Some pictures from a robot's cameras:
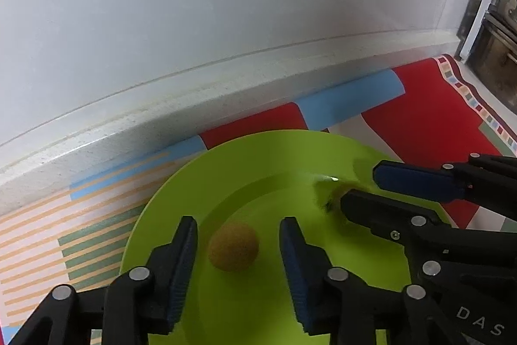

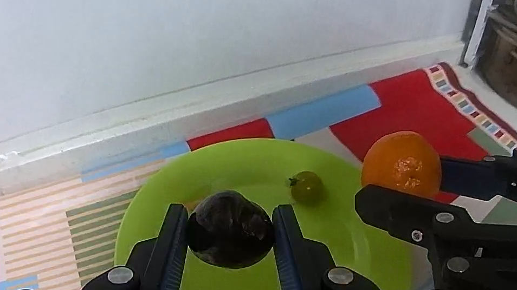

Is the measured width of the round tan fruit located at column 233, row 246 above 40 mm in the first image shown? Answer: no
